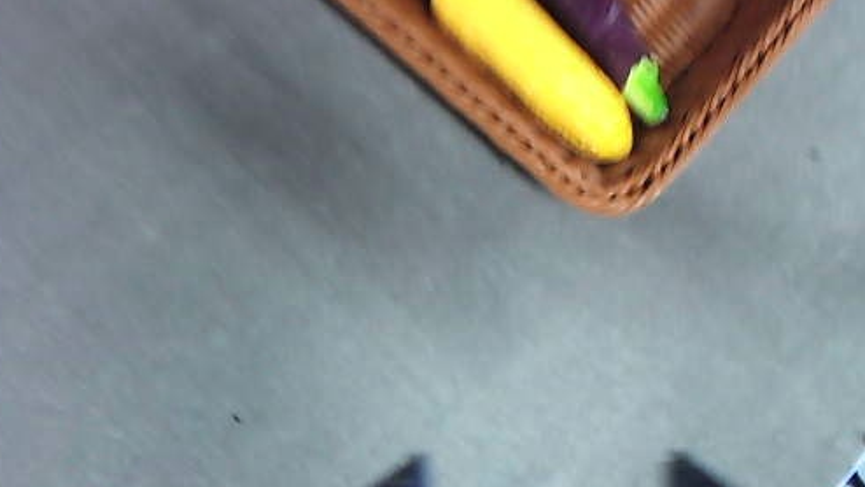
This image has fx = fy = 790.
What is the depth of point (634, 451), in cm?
41.8
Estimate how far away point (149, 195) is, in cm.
41.7
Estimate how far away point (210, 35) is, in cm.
43.7
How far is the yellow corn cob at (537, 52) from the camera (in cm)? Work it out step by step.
Actual size: about 3.8 cm
Edges: (507, 83), (561, 29)
Apparent size = sqrt((561 - 507)^2 + (83 - 29)^2) = 76 px
Depth = focal length * actual size / apparent size = 790 * 3.8 / 76 = 39.5 cm
